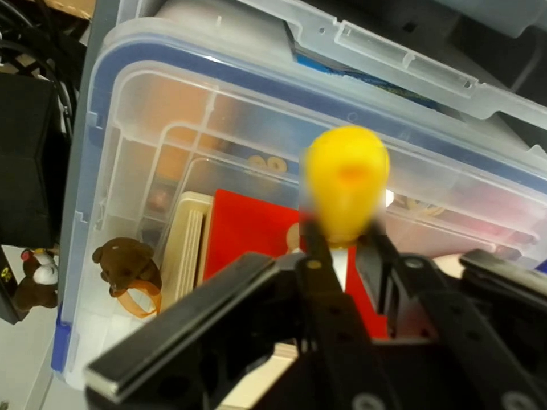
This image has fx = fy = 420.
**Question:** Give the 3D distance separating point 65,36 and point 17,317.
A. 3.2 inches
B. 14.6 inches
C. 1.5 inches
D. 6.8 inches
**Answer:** B

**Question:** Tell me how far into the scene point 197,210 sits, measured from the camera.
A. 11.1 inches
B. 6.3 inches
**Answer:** A

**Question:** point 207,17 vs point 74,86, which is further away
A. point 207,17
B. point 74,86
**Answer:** B

